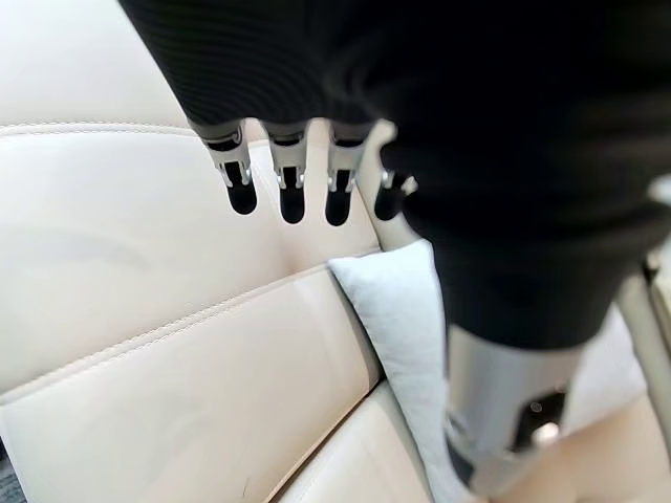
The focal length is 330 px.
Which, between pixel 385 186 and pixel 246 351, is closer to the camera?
pixel 385 186

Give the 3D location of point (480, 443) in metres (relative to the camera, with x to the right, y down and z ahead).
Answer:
(0.033, 0.042, 0.079)

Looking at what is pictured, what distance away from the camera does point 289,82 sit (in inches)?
2.93

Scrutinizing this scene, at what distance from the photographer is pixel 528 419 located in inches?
2.84

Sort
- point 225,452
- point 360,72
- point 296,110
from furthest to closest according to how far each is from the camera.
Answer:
1. point 225,452
2. point 296,110
3. point 360,72

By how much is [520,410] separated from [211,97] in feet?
0.341

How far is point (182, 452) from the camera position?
284 millimetres

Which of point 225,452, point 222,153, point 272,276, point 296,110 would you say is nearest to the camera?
point 296,110

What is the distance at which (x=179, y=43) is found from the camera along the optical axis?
66 mm

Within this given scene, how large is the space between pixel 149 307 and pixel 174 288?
1.20 inches

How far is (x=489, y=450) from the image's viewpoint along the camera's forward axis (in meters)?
0.079

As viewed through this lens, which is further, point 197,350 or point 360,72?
point 197,350

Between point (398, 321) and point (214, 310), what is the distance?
282 mm

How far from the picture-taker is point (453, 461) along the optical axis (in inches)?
3.65

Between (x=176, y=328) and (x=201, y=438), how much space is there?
0.104 metres

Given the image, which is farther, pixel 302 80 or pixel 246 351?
pixel 246 351

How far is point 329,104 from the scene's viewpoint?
82mm

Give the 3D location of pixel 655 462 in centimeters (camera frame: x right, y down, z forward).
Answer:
(64.7, 39.8, 66.8)

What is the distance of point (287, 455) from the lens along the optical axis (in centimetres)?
36.7

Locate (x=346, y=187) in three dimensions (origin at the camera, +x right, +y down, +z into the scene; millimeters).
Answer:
(2, -49, 191)

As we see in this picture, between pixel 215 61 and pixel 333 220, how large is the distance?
0.475ft

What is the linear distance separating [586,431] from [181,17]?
2.901 feet

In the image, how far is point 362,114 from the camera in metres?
0.092
